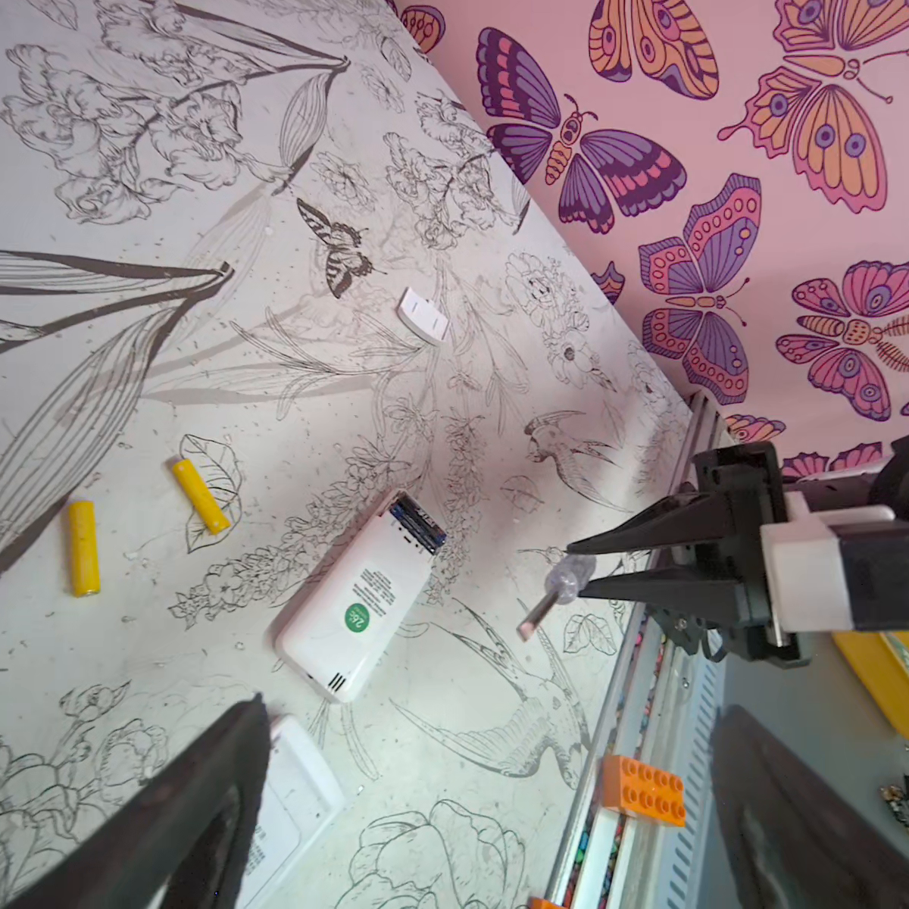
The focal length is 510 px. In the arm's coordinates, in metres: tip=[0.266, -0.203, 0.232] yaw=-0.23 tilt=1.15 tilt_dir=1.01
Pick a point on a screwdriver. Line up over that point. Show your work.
Screwdriver: at (573, 570)
Going straight down, the gripper lands at: (207, 778)
Error right in the image ≈ 0.120 m
Error up in the image ≈ 0.081 m
Image right, in the arm's axes = (cos(yaw), sin(yaw)) = (cos(-0.23), sin(-0.23)) = (0.974, -0.228)
Image up, in the arm's axes = (-sin(yaw), cos(yaw)) = (0.228, 0.974)
Move = error right × image right + error up × image up = 0.120 × (0.974, -0.228) + 0.081 × (0.228, 0.974) = (0.135, 0.052) m
New position = tip + move = (0.266, -0.203) + (0.135, 0.052) = (0.401, -0.151) m
Length of the move = √(0.135² + 0.052²) = 0.145 m
Lined up before the move (within 0.02 m)? 0.145 ≥ 0.02, so no
